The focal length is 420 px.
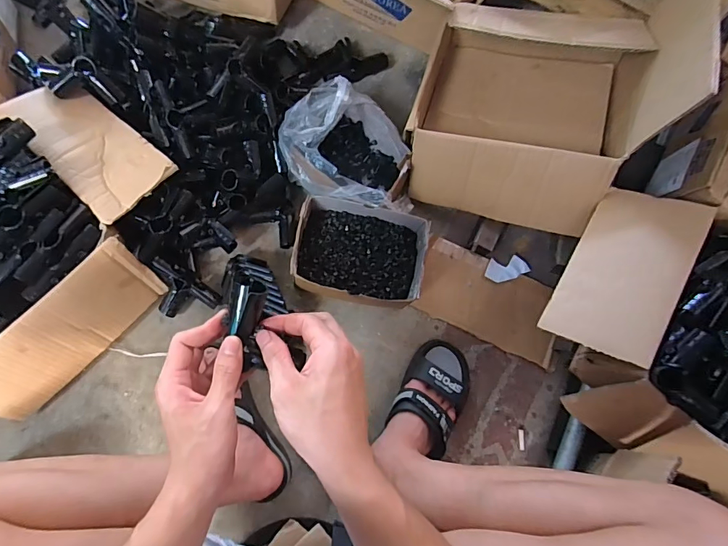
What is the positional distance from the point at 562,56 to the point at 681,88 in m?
0.32

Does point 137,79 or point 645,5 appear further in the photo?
point 645,5

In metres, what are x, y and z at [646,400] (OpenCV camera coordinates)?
(0.353, 0.161, 0.561)

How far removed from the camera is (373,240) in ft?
2.41

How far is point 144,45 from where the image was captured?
695 millimetres

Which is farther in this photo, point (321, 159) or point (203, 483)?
point (321, 159)

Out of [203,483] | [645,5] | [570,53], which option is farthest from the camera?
[570,53]

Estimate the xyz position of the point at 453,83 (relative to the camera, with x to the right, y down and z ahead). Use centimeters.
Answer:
(17.0, -37.1, 83.6)

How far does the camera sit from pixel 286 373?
0.33 meters

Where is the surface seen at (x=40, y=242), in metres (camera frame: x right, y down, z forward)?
(-0.450, -0.043, 0.555)

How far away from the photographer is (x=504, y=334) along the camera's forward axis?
30.69 inches

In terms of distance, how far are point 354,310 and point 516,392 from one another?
31.4 cm

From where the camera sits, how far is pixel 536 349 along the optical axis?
30.42 inches

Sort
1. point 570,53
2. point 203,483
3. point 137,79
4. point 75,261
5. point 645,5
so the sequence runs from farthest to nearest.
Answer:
point 570,53
point 645,5
point 137,79
point 75,261
point 203,483

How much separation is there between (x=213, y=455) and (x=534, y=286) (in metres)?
0.64

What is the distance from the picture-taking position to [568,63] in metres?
0.83

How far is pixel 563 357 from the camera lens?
768 millimetres

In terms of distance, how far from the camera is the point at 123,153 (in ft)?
2.09

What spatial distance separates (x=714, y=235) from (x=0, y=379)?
101.8 centimetres

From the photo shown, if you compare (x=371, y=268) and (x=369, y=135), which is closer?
(x=371, y=268)

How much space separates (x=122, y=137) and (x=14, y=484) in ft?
1.62

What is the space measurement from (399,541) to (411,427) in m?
0.33

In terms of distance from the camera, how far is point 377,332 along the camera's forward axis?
0.75 m
